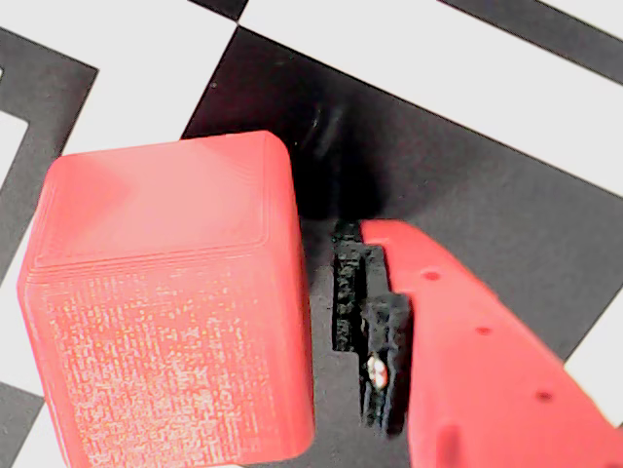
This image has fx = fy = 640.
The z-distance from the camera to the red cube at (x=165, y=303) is 7cm.
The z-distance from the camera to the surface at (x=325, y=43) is 8cm.
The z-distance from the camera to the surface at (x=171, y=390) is 7cm.
